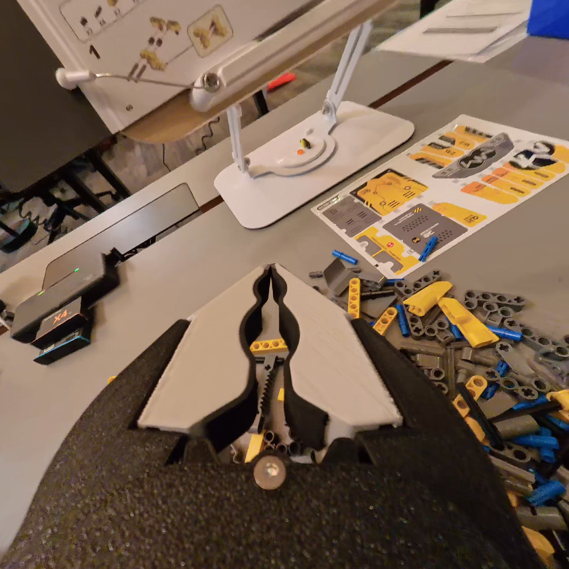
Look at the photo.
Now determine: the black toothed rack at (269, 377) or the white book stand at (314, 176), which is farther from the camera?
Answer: The white book stand.
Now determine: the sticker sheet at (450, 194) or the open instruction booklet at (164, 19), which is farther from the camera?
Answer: The sticker sheet.
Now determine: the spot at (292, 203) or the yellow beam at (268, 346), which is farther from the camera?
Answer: The spot at (292, 203).
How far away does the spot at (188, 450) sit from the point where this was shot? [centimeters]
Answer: 5.7 centimeters.
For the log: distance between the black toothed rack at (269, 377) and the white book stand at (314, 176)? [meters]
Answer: 0.239 meters.
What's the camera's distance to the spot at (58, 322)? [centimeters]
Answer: 28.4 centimeters.
